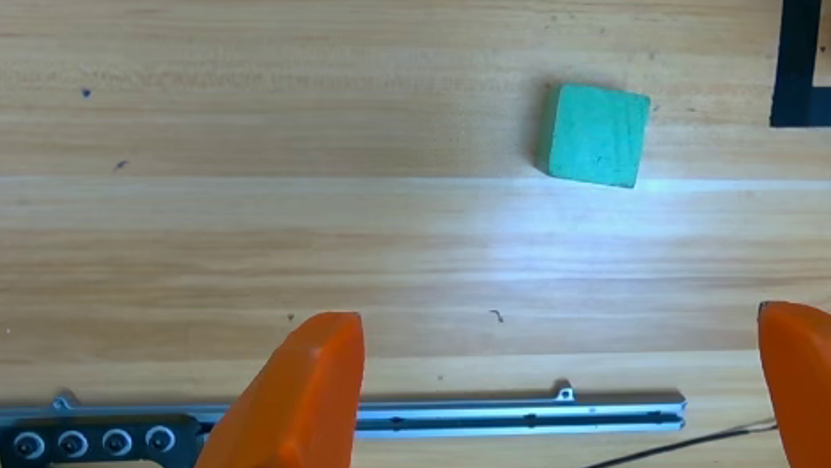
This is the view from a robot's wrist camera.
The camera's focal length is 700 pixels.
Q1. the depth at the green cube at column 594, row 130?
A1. 11.9 inches

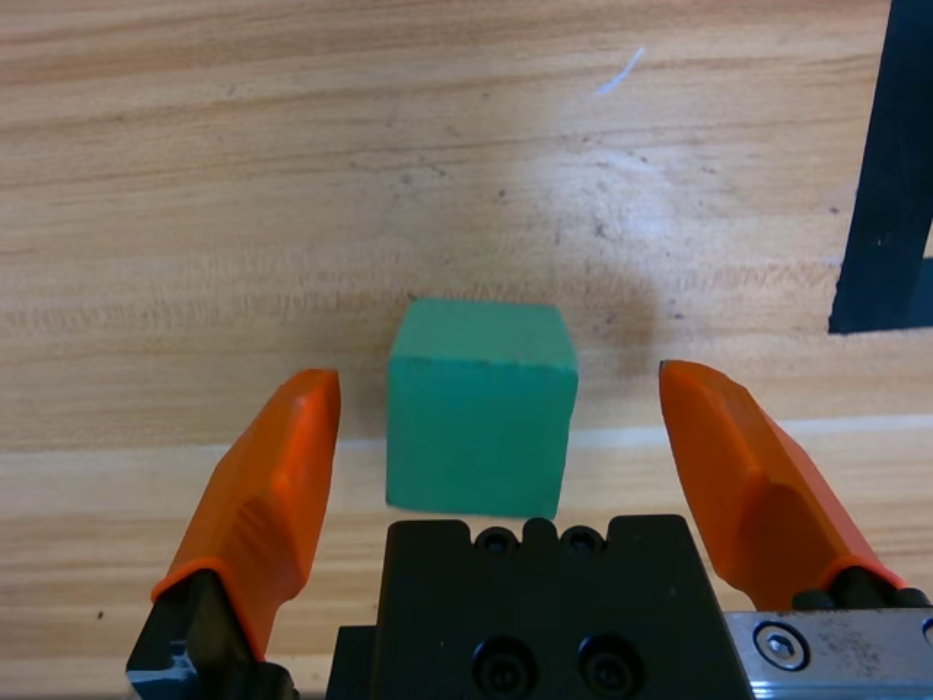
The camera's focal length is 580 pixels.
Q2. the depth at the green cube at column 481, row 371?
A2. 4.7 inches

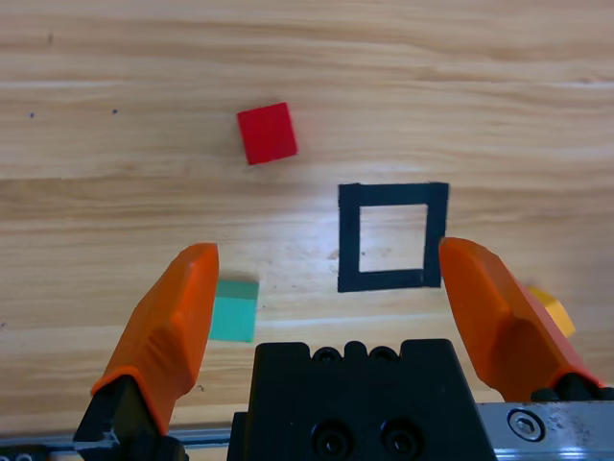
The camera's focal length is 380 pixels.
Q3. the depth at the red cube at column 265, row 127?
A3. 11.2 inches

